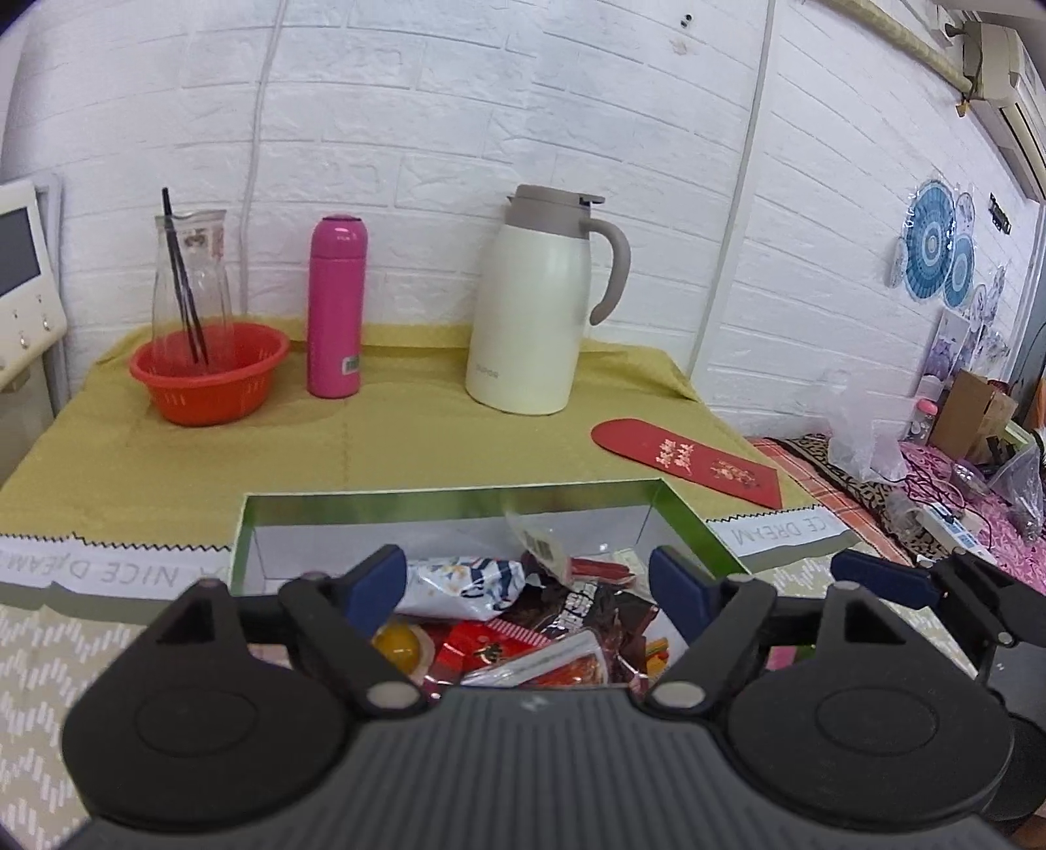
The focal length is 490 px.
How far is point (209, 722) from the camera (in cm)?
4.4
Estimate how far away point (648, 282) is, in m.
0.67
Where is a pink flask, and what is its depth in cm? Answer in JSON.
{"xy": [339, 237], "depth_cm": 43.7}
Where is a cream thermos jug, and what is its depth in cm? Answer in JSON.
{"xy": [531, 299], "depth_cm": 51.0}
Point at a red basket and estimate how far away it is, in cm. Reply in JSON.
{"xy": [201, 399], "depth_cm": 37.5}
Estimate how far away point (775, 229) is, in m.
0.69
